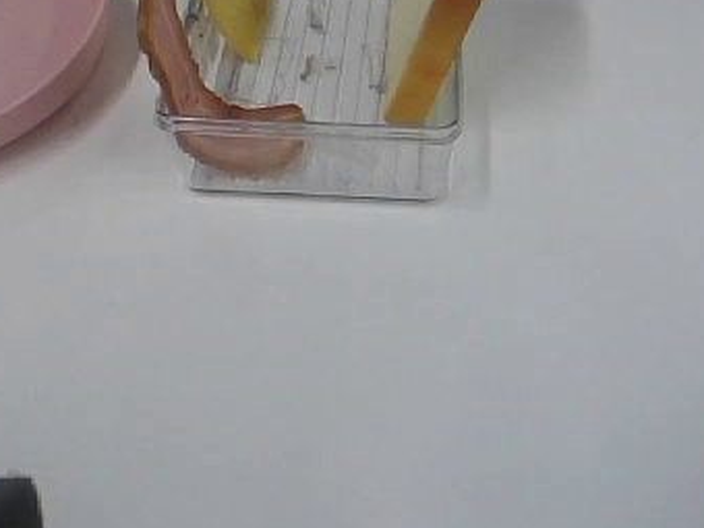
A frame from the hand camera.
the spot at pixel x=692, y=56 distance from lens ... 53.5cm.
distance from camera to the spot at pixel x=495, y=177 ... 48.4cm.
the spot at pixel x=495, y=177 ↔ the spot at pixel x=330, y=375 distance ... 13.4cm.
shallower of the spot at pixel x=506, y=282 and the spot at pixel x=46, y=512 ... The spot at pixel x=46, y=512.
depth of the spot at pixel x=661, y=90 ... 51.9cm.
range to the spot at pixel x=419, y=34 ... 45.8cm.
